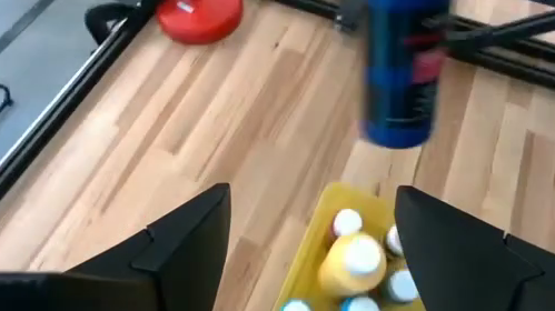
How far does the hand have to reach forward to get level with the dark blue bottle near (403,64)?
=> 33 mm
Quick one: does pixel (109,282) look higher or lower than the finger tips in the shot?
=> lower
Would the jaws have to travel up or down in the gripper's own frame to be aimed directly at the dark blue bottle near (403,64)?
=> up
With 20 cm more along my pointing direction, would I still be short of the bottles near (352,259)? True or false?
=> false
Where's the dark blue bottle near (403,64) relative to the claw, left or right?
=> right
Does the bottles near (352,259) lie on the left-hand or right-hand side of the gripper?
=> right
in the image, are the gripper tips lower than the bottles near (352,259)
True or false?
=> false
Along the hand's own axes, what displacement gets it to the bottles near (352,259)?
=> 45 mm to the right / 128 mm down / 142 mm forward
